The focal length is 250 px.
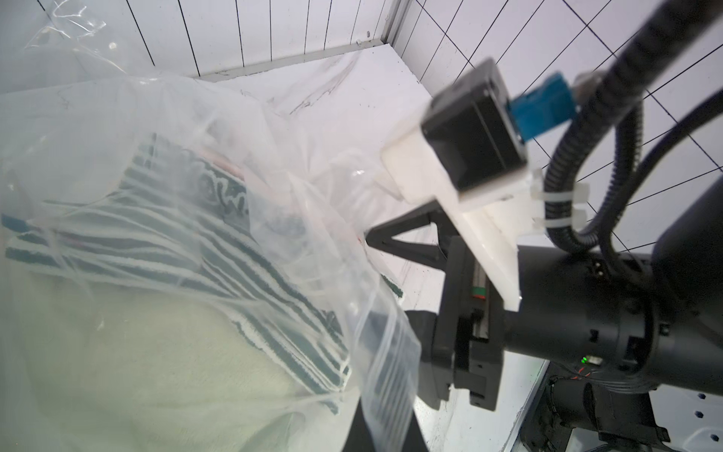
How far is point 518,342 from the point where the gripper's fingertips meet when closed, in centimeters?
7.9

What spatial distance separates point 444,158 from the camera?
8.6 centimetres

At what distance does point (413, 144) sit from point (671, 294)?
12.7 cm

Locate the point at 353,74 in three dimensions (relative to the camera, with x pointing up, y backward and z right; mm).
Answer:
(309, -550, -42)

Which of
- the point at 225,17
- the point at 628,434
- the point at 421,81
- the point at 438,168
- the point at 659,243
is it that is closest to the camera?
the point at 438,168

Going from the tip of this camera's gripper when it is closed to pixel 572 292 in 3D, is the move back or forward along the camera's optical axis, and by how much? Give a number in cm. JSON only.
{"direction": "forward", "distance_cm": 2.5}

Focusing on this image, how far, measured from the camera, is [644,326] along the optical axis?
11.1 cm

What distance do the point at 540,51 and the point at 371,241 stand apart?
1.641ft

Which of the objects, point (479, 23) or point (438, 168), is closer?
point (438, 168)

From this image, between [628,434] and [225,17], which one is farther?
[225,17]

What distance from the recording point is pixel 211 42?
1.315 ft

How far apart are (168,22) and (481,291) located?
500 mm

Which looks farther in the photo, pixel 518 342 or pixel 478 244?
pixel 518 342

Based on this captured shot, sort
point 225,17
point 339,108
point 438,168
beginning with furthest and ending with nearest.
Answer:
point 339,108 > point 225,17 > point 438,168

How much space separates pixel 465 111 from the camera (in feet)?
0.24

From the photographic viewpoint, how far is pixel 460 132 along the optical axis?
79 mm

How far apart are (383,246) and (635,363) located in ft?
0.49

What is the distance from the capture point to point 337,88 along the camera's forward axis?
0.52m

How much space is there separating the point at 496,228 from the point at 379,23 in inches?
26.15

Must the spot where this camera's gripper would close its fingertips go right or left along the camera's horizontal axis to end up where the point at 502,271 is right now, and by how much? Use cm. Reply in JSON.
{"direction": "right", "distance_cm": 5.4}

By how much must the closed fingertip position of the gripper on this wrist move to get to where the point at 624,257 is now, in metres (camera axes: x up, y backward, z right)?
(0.036, -0.026, 0.121)

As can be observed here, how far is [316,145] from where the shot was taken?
444 millimetres

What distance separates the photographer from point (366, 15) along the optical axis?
1.825 feet

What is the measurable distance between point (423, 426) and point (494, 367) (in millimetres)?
308

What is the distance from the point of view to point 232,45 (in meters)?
0.42

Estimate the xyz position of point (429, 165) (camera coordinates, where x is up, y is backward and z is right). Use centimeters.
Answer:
(2.0, -9.0, 2.0)

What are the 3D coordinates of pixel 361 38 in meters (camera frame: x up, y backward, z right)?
(0.414, -0.595, -0.026)
